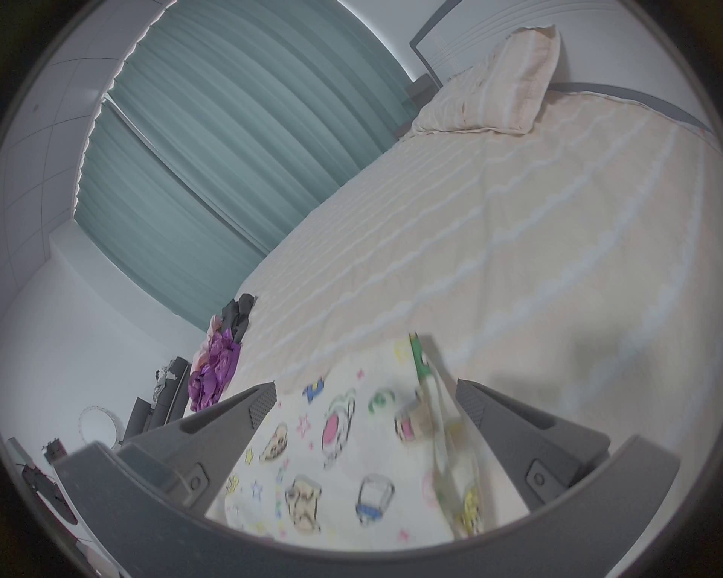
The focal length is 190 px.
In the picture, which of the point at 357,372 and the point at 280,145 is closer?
the point at 357,372

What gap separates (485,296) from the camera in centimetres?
15.8

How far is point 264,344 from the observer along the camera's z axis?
413mm

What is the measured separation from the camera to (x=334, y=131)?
111.9cm

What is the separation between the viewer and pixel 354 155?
1.237m

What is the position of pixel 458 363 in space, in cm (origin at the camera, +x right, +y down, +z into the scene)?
(7.8, 5.9, 14.1)

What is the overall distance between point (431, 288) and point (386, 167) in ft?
2.223

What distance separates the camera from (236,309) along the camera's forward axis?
2.152 feet

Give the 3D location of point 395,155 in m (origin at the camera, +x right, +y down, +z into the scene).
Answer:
(0.150, -0.577, 0.736)

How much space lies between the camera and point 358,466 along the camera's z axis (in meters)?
0.112

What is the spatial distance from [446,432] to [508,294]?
12.1 centimetres

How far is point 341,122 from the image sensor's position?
108.7 cm

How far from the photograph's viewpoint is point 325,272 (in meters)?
0.422

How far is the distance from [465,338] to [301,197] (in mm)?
1524

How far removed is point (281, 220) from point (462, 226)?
151.9 cm

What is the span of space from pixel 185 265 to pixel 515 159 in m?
2.344

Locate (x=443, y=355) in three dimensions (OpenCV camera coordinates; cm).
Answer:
(7.0, 5.6, 15.3)

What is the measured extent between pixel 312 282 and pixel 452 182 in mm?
352

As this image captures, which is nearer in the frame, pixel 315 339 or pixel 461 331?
pixel 461 331

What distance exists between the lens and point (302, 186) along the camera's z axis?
4.334ft

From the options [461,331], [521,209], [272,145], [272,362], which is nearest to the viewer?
[461,331]

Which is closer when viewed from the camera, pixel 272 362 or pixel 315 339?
pixel 315 339

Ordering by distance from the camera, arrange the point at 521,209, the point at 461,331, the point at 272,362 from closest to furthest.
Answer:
the point at 461,331
the point at 521,209
the point at 272,362
